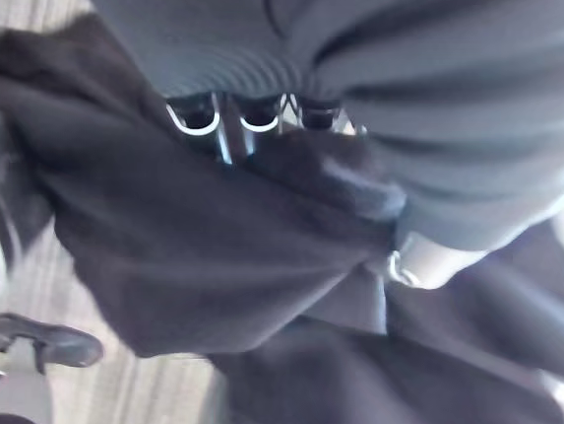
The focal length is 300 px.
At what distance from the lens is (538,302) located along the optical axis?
16.6cm

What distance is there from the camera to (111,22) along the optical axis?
0.066 metres

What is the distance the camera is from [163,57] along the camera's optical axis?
0.235ft

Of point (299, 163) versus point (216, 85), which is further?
point (299, 163)

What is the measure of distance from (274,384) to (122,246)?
97 mm

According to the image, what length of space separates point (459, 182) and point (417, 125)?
0.72 inches

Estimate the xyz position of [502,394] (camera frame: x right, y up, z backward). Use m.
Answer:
(0.139, -0.115, -0.177)

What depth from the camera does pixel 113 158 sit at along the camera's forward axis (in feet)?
0.485

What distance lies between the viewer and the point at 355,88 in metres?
0.064

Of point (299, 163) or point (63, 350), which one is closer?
point (299, 163)

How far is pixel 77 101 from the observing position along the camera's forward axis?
0.148 metres

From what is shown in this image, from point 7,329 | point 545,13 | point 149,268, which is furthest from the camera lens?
point 7,329

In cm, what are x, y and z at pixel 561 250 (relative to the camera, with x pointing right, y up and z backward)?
(19.0, -2.6, -19.1)

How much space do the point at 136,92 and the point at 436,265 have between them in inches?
5.85

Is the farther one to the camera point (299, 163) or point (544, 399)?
point (544, 399)

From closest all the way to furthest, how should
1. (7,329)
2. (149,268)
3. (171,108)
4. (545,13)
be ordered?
(545,13)
(171,108)
(149,268)
(7,329)

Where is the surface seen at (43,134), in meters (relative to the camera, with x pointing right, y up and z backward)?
(-0.114, 0.037, -0.152)

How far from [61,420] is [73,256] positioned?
614 mm

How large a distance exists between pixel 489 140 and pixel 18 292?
66.5 cm

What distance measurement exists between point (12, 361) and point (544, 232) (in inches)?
29.04

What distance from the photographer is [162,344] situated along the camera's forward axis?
0.156 metres

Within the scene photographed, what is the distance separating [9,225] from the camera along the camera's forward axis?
141 millimetres

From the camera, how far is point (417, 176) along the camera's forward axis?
0.071 meters
